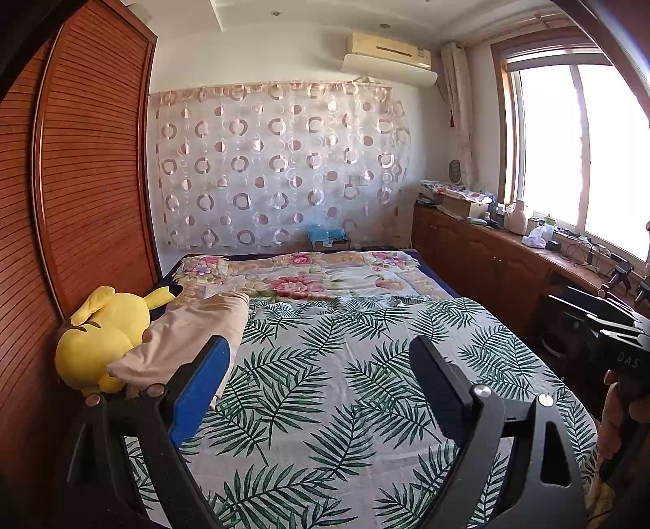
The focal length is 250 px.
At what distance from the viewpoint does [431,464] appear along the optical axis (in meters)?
0.190

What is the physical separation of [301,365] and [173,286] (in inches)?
24.73

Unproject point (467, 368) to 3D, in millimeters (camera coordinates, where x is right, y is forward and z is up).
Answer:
(231, 320, -147)

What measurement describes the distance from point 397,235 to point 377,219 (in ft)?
0.846

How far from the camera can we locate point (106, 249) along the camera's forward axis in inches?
27.42

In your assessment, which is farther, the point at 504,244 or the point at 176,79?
the point at 176,79

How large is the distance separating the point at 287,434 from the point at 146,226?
120.5 centimetres

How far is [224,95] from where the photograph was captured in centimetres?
154.5

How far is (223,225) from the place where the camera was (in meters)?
1.959

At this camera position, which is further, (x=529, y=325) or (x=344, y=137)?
(x=344, y=137)

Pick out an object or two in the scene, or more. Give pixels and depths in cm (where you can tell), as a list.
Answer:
- beige garment [191, 330]: 34.0 cm
- yellow plush [98, 338]
- bed [366, 366]: 34.2 cm

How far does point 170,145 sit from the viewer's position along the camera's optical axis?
1.612 m

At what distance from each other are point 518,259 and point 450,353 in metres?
1.195

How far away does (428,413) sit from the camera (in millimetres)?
257

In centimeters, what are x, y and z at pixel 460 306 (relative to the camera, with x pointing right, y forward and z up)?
(31.3, 48.8, -7.2)

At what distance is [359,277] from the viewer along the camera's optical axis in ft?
4.126

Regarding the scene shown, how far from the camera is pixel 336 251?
156.4 cm

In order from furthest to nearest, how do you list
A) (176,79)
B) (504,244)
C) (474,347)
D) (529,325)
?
1. (176,79)
2. (504,244)
3. (529,325)
4. (474,347)
